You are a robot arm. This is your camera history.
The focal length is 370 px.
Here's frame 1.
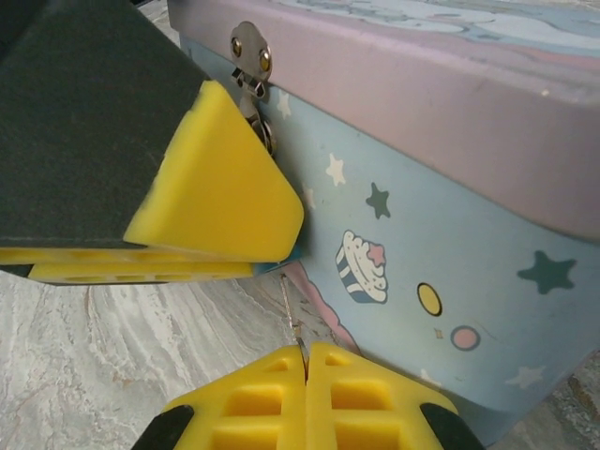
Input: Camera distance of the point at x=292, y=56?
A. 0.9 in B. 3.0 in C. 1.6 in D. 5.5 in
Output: B
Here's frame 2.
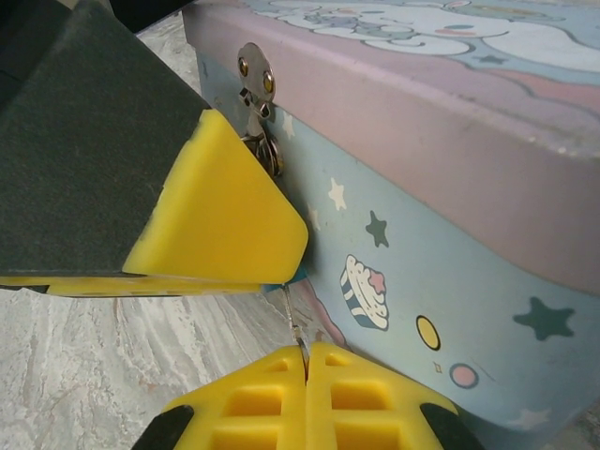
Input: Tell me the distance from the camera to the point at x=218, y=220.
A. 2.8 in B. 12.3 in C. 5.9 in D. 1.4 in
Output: A
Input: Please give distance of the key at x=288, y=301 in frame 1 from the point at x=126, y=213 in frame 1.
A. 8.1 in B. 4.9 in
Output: B
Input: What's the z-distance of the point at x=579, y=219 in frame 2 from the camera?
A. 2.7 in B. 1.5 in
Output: B
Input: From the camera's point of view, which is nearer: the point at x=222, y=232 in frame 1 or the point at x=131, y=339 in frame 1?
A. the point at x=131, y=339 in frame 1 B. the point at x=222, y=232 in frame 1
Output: B
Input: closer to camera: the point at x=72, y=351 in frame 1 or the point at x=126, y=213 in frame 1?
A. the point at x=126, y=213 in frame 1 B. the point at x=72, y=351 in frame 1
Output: A
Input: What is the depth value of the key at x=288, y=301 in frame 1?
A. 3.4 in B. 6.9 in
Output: B
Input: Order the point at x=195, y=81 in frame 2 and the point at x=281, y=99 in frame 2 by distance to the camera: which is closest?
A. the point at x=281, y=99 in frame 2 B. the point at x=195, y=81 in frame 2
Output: A
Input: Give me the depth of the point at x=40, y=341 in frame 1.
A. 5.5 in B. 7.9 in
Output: B
